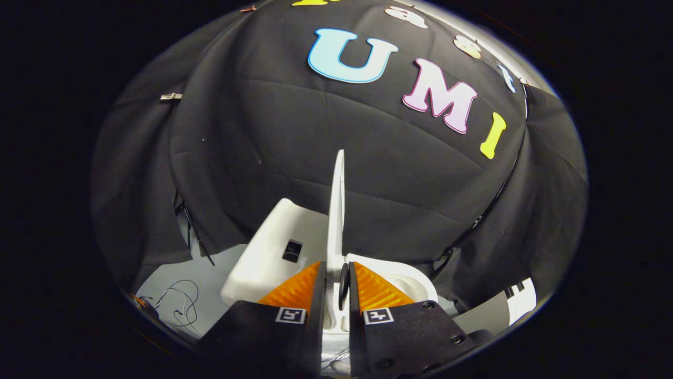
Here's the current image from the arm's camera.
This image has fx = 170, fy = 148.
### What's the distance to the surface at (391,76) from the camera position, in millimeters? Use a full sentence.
The z-distance from the camera to the surface at (391,76) is 484mm.

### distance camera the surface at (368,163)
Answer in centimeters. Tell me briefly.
Measured from the camera, the surface at (368,163) is 67.6cm away.

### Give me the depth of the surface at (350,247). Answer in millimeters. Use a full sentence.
The surface at (350,247) has a depth from the camera of 933mm.

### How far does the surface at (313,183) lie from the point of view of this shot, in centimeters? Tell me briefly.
Measured from the camera, the surface at (313,183) is 70.5cm away.

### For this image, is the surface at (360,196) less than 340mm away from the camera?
no

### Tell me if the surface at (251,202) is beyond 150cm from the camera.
no

